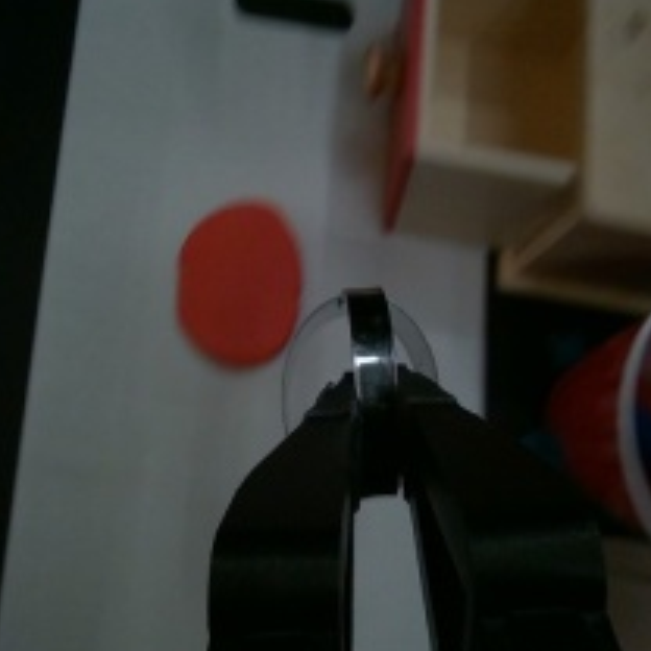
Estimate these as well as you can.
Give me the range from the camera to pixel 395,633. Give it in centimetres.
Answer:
The camera is 27.7 cm from pixel 395,633.
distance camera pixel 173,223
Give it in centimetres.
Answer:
I'd estimate 29.8 cm.
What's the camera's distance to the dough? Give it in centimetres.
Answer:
29.1 cm, roughly.
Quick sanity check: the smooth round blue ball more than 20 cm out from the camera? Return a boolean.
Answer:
The camera can't see the smooth round blue ball from here.
